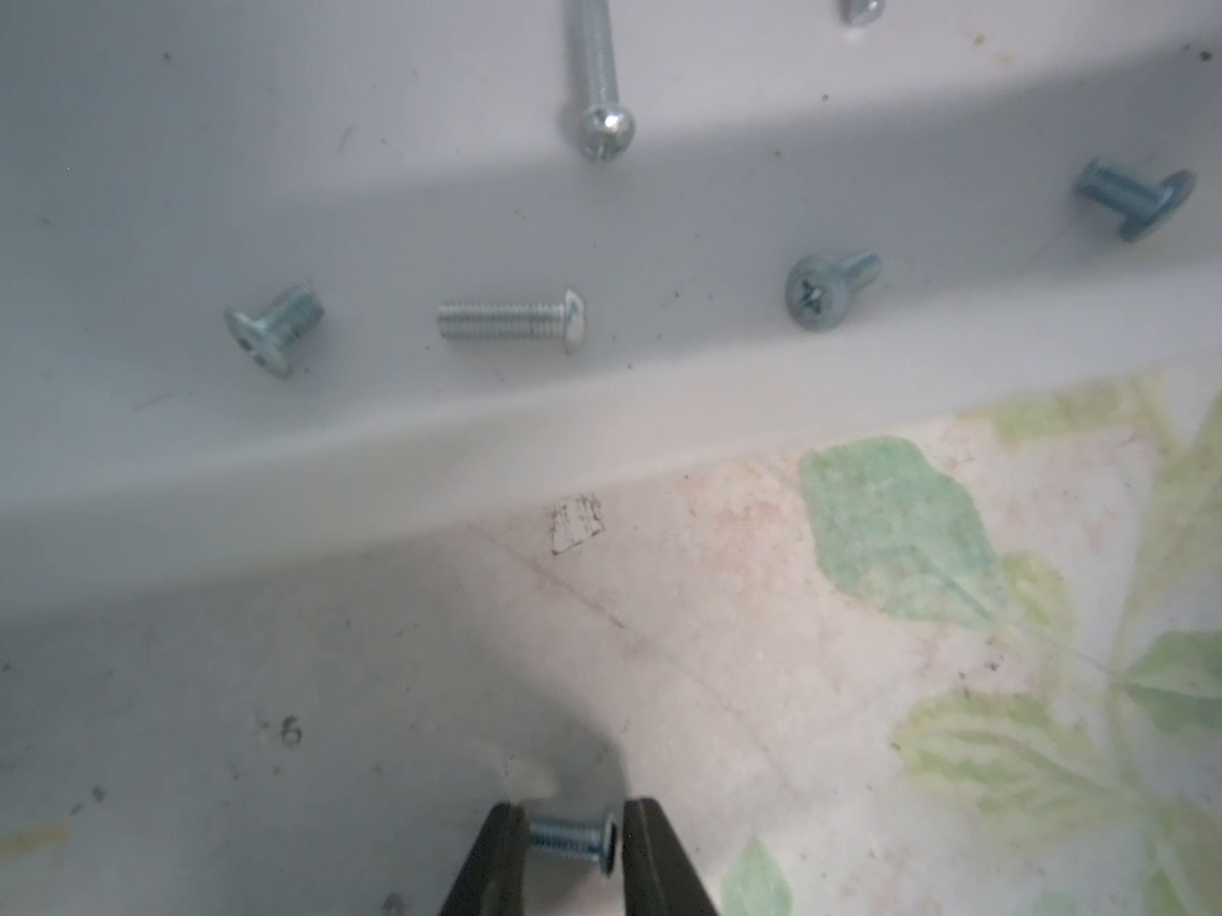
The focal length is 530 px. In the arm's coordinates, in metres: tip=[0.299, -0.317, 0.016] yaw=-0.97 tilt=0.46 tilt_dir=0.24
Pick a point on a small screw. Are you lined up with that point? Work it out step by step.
Small screw: pixel (1111, 186)
Going straight down, the gripper lands at: (576, 791)
Offset right in the picture: about 0.103 m
Offset up in the picture: about 0.105 m
Picture right, in the arm's axes = (cos(yaw), sin(yaw)) = (cos(-0.97), sin(-0.97)) = (0.565, -0.825)
Picture up, in the arm's axes = (-sin(yaw), cos(yaw)) = (0.825, 0.565)
Move = offset right * picture right + offset up * picture up = 0.103 * (0.565, -0.825) + 0.105 * (0.825, 0.565) = (0.145, -0.026) m
New position = tip + move = (0.299, -0.317) + (0.145, -0.026) = (0.444, -0.343) m
Length of the move = sqrt(0.145^2 + (-0.026)^2) = 0.147 m
Lined up (within 0.02 m)? 0.147 >= 0.02, so no
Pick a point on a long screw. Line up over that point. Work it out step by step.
Long screw: pixel (469, 321)
Going straight down, the gripper lands at: (576, 791)
Offset right in the picture: about -0.018 m
Offset up in the picture: about 0.078 m
Picture right, in the arm's axes = (cos(yaw), sin(yaw)) = (cos(-0.97), sin(-0.97)) = (0.565, -0.825)
Picture up, in the arm's axes = (-sin(yaw), cos(yaw)) = (0.825, 0.565)
Move = offset right * picture right + offset up * picture up = -0.018 * (0.565, -0.825) + 0.078 * (0.825, 0.565) = (0.054, 0.059) m
New position = tip + move = (0.299, -0.317) + (0.054, 0.059) = (0.353, -0.258) m
Length of the move = sqrt(0.054^2 + 0.059^2) = 0.080 m
Lined up before the move (within 0.02 m)? 0.080 >= 0.02, so no
